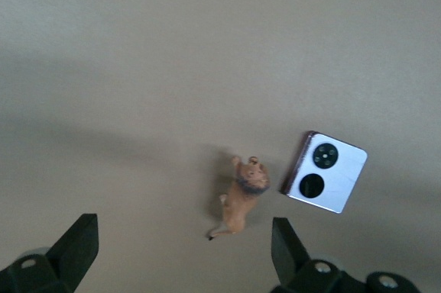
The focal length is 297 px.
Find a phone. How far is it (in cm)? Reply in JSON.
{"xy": [326, 171], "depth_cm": 35.2}
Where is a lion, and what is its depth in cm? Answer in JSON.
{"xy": [243, 196], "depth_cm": 30.5}
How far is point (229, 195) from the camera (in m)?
0.321
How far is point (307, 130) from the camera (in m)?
0.358
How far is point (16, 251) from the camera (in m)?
0.365
